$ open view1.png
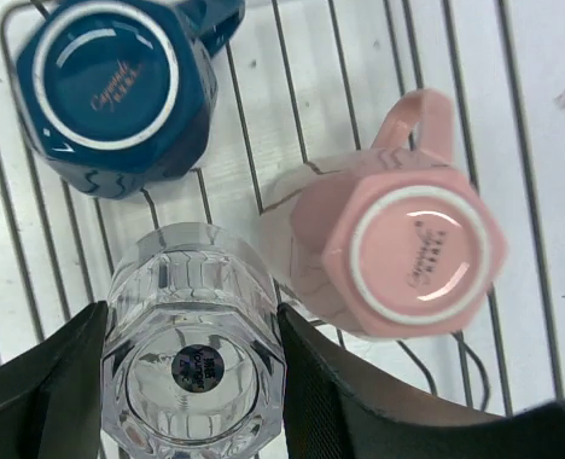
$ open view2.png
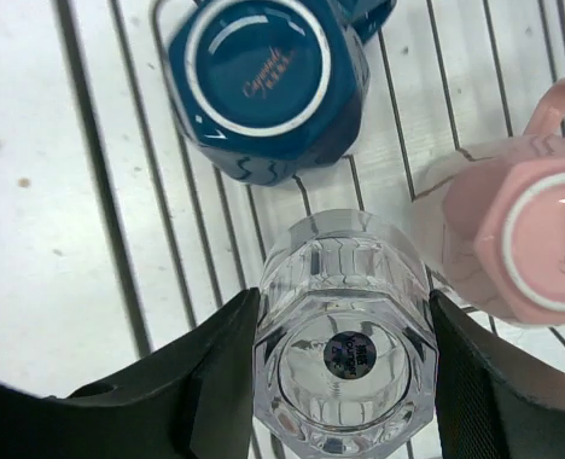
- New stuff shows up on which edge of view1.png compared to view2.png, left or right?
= right
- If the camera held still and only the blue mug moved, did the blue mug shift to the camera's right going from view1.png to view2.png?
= yes
